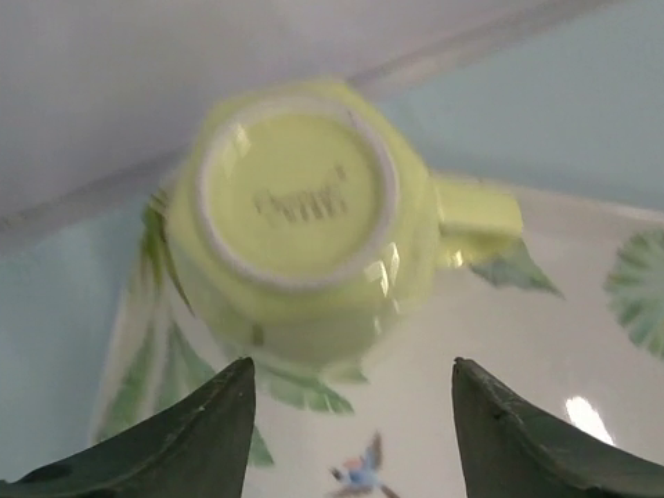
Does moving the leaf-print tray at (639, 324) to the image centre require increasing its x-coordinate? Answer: No
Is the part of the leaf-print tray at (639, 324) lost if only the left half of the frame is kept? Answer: Yes
